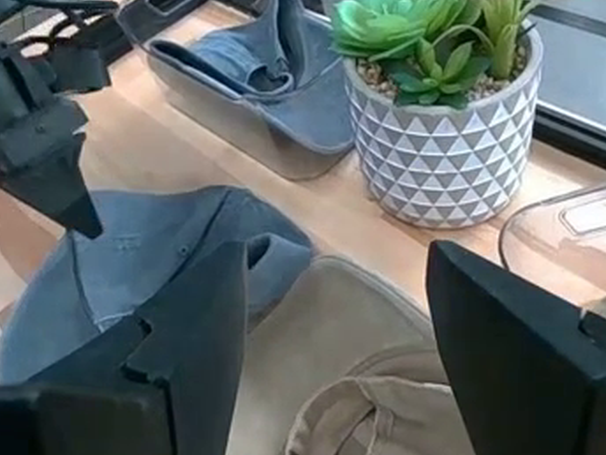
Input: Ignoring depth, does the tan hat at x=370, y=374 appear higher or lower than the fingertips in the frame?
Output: Lower.
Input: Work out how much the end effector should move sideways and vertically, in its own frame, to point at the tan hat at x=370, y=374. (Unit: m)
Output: 0.036 meters right and 0.175 meters down.
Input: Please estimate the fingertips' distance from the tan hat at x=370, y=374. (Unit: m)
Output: 0.248 meters.
